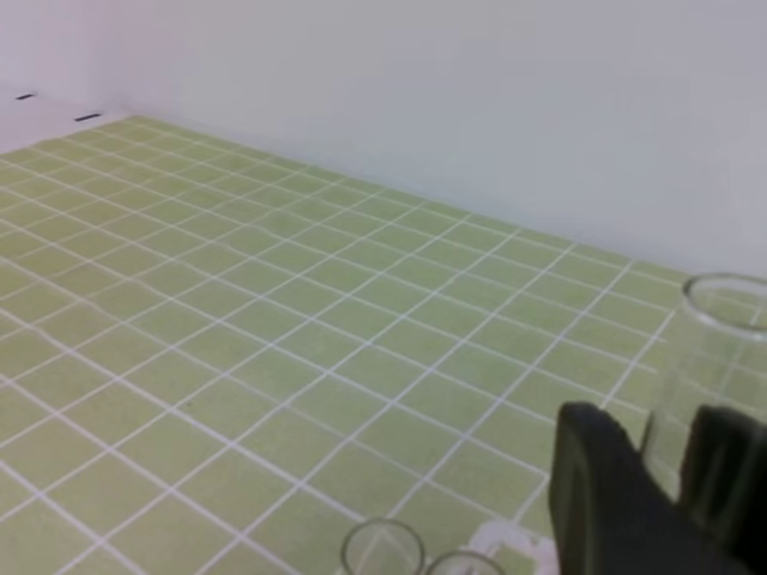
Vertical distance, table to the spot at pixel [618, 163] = 69 millimeters
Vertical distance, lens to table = 254 millimeters
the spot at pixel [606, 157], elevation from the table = 72 millimeters
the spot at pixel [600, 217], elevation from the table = 23 millimeters
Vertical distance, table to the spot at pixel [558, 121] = 92 millimeters
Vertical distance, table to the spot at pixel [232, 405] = 0 millimeters
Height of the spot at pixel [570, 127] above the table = 89 millimeters
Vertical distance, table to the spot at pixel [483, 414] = 0 millimeters
